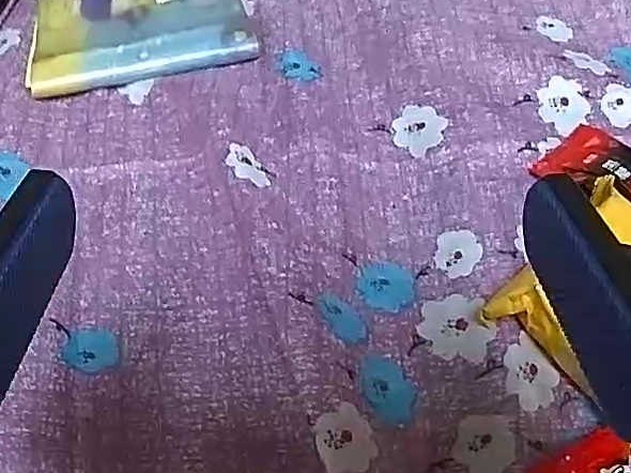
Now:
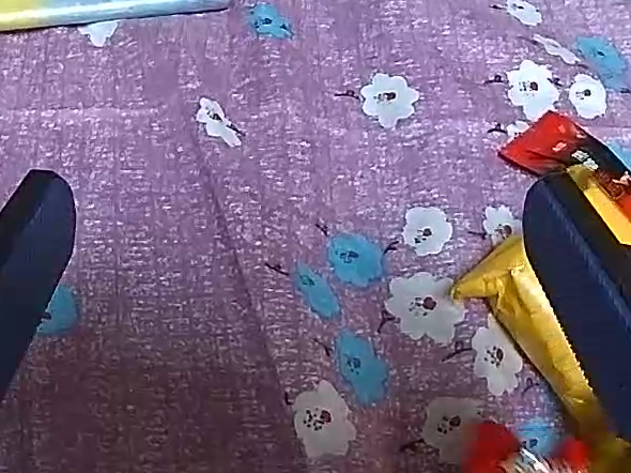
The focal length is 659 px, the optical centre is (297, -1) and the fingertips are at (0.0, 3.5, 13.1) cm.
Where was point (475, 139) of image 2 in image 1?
[506, 160]
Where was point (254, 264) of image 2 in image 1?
[278, 295]
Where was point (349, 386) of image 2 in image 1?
[373, 408]
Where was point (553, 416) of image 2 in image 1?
[592, 429]
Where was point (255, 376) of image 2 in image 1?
[288, 403]
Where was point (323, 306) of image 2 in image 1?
[349, 332]
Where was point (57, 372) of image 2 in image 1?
[100, 407]
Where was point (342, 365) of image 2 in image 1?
[368, 388]
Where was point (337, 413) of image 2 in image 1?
[359, 433]
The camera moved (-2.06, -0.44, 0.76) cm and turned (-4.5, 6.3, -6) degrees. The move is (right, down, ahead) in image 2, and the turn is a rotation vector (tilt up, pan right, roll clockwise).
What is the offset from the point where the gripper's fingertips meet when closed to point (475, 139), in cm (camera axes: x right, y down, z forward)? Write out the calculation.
Match in image 1: (506, 160)
Lens distortion: noticeable, but triangulation still works here
Without the rotation = (506, 160) rotated by (4.5, -6.3, 6) degrees = (412, 119)
Shift in x = 412 - 475 = -63 px
Pixels from centre = 412 - 297 = 115 px
Depth = (focal length * move right - pixels from centre * move ahead) / shift = (659 * (-2.06) - 115 * 0.76) / (-63) = (-1357.54 - 87.4) / (-63) = -1444.94 / (-63) = 22.9 cm
Right of the camera: about 6.5 cm
Down from the camera: about 5.1 cm
Offset = (right, down, depth) - fingertips = (6.5, 5.1, 22.9) - (0.0, 3.5, 13.1) = (6.5, 1.6, 9.8) cm
Would the fingertips close on that exact spot? no
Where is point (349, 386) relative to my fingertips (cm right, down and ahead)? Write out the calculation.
Match in image 1: (373, 408)
Lens distortion: noticeable, but triangulation still works here
Without the rotation = (373, 408) rotated by (4.5, -6.3, 6) degrees = (260, 340)
Shift in x = 260 - 349 = -89 px
Pixels from centre = 260 - 297 = -37 px
Depth = (focal length * move right - pixels from centre * move ahead) / shift = (659 * (-2.06) - (-37) * 0.76) / (-89) = (-1357.54 - (-28.12)) / (-89) = -1329.42 / (-89) = 14.9 cm
Right of the camera: about 1.3 cm
Down from the camera: about 10.0 cm
Offset = (right, down, depth) - fingertips = (1.3, 10.0, 14.9) - (0.0, 3.5, 13.1) = (1.3, 6.5, 1.8) cm
Would the fingertips close on that exact spot? no
